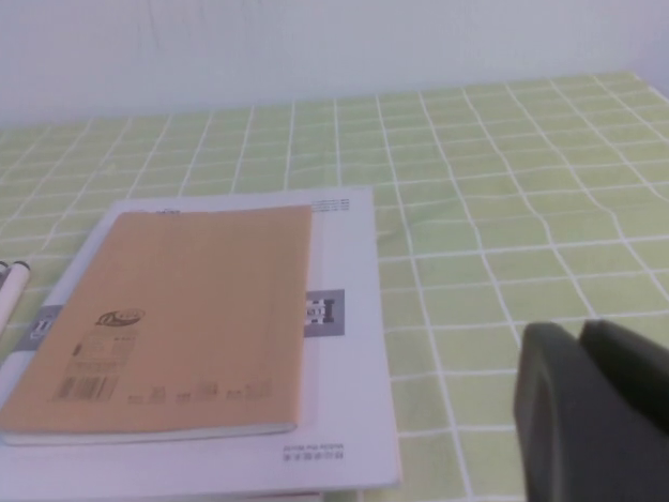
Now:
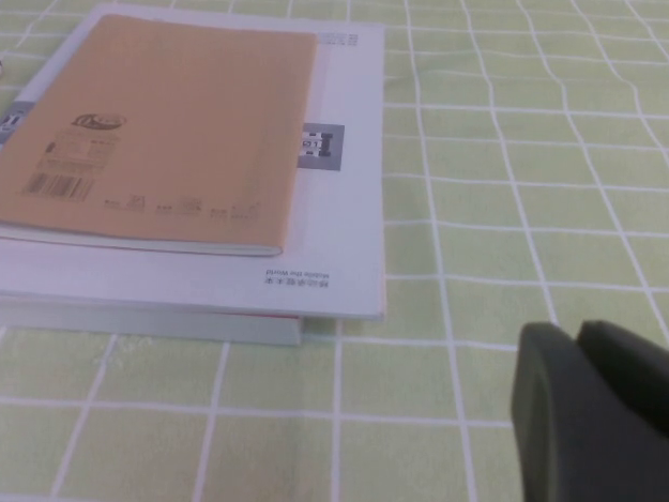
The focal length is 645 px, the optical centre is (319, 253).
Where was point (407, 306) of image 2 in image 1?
[424, 465]
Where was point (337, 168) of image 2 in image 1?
[341, 332]
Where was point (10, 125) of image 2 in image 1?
[39, 331]
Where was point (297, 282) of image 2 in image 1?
[313, 455]
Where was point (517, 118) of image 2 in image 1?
[506, 257]
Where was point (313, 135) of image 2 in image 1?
[316, 303]
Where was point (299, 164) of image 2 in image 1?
[305, 333]
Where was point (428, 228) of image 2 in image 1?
[435, 379]
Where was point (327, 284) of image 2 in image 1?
[342, 454]
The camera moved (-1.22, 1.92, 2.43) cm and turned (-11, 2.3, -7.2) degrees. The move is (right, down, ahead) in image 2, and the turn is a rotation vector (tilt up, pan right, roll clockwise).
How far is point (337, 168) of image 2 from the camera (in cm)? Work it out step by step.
Match in image 1: (341, 332)
Lens distortion: small
Corrected for the turn = (341, 332) rotated by (11, -2.3, 7.2) degrees = (313, 209)
Parallax in y = 209 − 168 = 41 px
Pixels from centre = 209 − 253 = -44 px
Depth = (focal length × move down − pixels from centre × move ahead) / parallax = (645 × 1.92 − (-44) × 2.43) / 41 = (1238.4 − (-106.92)) / 41 = 1345.32 / 41 = 32.8 cm
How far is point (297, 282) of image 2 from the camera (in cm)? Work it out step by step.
Match in image 1: (313, 455)
Lens distortion: small
Corrected for the turn = (313, 455) rotated by (11, -2.3, 7.2) degrees = (271, 322)
Parallax in y = 322 − 282 = 40 px
Pixels from centre = 322 − 253 = 69 px
Depth = (focal length × move down − pixels from centre × move ahead) / parallax = (645 × 1.92 − 69 × 2.43) / 40 = (1238.4 − 167.67) / 40 = 1070.73 / 40 = 26.8 cm
